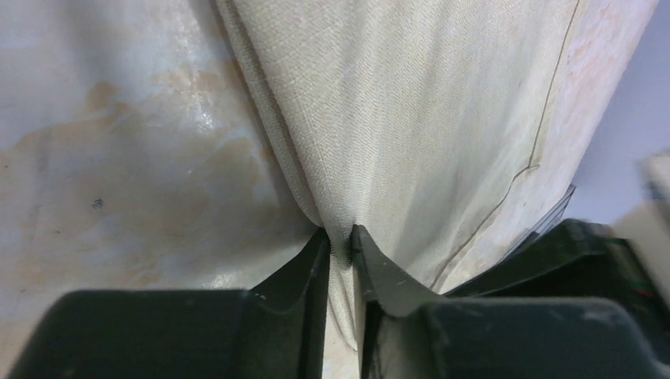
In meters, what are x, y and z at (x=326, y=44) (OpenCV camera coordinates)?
(-0.004, -0.045, 0.106)

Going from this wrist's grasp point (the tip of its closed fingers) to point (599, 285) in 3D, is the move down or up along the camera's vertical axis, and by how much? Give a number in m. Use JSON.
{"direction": "down", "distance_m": 0.024}

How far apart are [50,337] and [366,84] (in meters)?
0.114

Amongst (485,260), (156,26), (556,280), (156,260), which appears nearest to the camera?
(156,26)

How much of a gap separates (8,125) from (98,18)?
27 mm

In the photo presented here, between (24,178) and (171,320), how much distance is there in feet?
0.211

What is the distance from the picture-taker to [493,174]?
0.275 m

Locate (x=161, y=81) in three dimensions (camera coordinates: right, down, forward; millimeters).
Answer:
(-43, -26, 80)

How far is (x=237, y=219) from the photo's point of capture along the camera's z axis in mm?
114

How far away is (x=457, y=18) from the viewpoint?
0.152 meters

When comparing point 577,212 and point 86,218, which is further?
point 577,212

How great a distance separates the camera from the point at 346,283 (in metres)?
0.173

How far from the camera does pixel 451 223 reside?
251 millimetres

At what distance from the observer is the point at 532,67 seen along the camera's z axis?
0.793 ft

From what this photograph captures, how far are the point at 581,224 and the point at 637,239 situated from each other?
0.88 inches

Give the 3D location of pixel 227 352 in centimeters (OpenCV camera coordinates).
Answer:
(-1.0, 1.5, 3.0)

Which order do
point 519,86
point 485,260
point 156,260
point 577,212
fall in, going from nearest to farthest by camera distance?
1. point 156,260
2. point 519,86
3. point 485,260
4. point 577,212

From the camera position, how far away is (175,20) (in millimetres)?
77

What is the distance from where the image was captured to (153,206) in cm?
9.2

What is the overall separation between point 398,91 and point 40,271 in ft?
0.424

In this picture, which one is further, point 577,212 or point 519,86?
point 577,212

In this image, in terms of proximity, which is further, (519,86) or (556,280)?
(519,86)

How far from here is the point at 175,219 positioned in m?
0.098

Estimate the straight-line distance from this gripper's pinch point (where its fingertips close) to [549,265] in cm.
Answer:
10.6

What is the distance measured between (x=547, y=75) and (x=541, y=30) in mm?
59

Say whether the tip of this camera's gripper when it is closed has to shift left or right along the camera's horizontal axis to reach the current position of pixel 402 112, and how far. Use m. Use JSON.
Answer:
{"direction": "right", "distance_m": 0.027}

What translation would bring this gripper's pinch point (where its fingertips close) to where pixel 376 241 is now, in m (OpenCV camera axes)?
(0.019, 0.008, 0.032)
